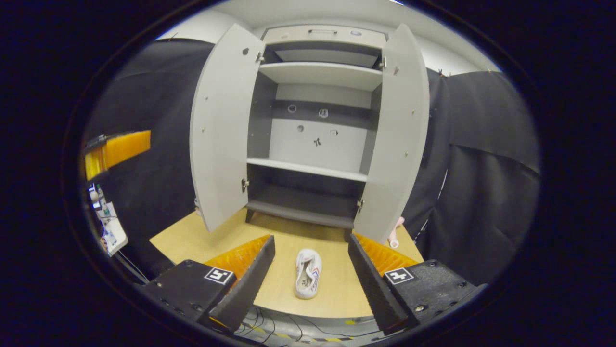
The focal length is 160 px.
Tell me if the shoe cabinet at (312, 140) is nearer to the camera than 140cm. Return a boolean.
=> true
Along the viewing direction, how far away is the point at (345, 160)? Reply in plain English.
=> The depth is 77.3cm.
How distant is the point at (262, 83) from the shoe cabinet at (312, 140)? Reply in plain English.
=> Around 40.5cm.
What distance separates the point at (421, 179) from the camera? Reply in plain English.
=> Somewhere near 93.0cm.
Estimate the distance from the camera to the point at (318, 160). Reply in plain English.
=> Roughly 80.0cm.
